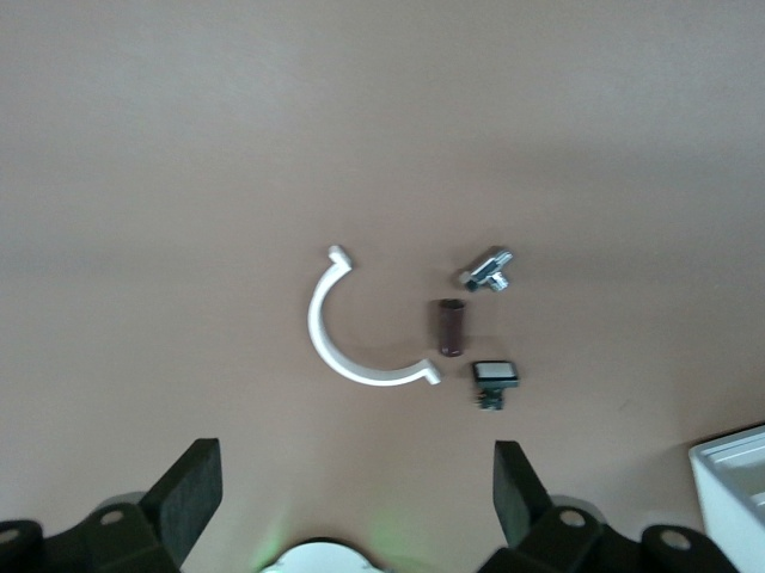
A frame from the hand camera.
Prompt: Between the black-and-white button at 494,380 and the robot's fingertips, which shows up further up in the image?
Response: The black-and-white button at 494,380 is further up in the image.

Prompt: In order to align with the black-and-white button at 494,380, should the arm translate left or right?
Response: I'd say right.

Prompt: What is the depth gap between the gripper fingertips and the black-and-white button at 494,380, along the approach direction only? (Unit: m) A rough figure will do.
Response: About 0.36 metres, forward only.

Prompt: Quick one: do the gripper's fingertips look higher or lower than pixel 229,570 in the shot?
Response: In the shot, the gripper's fingertips appear higher than pixel 229,570.

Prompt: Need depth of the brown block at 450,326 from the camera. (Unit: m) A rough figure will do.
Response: Depth: 0.52 metres.

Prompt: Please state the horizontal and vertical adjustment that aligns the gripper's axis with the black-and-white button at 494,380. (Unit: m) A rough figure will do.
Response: Move the gripper 0.13 metres to the right and 0.07 metres down.

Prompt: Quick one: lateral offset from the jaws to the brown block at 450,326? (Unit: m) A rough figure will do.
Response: From here, 0.08 metres to the right.

